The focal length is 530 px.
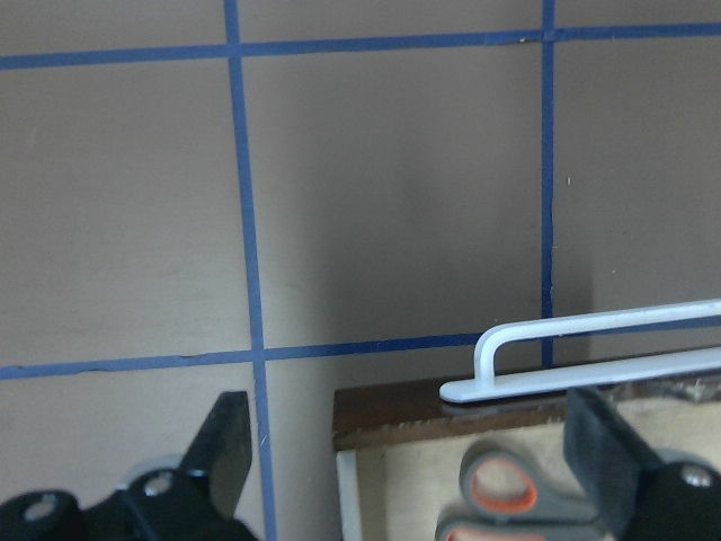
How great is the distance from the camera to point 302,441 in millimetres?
439

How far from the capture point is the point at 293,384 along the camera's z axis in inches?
17.01

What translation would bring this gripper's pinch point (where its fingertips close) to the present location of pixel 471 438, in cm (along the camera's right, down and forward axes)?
(5.2, 6.6, 16.6)

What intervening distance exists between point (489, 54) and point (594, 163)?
0.396 feet

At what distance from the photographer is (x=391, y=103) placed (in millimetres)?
408

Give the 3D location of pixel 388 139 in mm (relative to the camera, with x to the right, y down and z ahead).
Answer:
(15, -102, 412)

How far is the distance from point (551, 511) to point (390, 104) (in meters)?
0.306

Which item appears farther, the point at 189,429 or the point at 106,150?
the point at 189,429

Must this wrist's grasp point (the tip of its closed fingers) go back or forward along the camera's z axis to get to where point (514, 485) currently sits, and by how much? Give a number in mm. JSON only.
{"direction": "forward", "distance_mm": 169}

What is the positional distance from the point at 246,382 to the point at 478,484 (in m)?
0.202

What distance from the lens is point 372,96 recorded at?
1.335 feet

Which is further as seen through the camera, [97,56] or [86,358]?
[86,358]

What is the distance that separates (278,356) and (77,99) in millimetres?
249

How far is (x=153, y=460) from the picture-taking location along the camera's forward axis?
434 mm

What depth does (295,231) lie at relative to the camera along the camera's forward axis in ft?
1.367

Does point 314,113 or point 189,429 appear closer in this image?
point 314,113

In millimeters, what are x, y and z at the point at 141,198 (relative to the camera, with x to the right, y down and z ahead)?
(-176, -54, 407)

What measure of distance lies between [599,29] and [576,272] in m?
0.191

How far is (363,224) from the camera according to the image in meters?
0.419

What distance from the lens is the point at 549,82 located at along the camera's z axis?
41.3 cm

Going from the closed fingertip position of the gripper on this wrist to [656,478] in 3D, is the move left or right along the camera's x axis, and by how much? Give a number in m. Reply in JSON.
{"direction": "right", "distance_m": 0.043}

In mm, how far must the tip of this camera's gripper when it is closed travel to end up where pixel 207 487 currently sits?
68

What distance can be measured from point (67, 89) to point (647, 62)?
1.471ft

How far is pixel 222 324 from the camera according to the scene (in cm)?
42.3

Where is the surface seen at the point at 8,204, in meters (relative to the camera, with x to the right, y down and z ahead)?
(-0.277, -0.050, 0.402)
